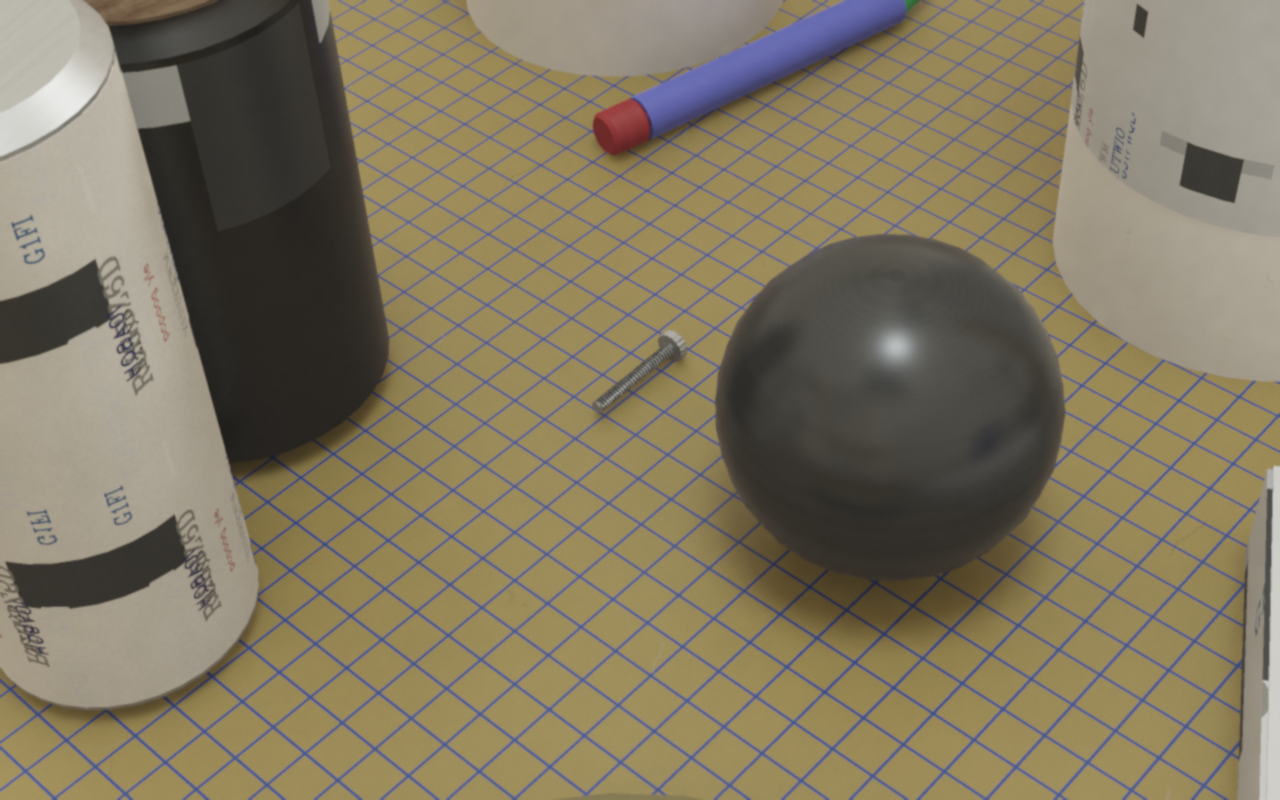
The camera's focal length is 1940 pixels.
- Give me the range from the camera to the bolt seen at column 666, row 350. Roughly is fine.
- 432 millimetres.
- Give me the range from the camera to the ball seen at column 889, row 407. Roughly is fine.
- 342 millimetres.
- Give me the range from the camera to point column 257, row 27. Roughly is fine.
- 348 millimetres.
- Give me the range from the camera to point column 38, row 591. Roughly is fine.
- 343 millimetres.
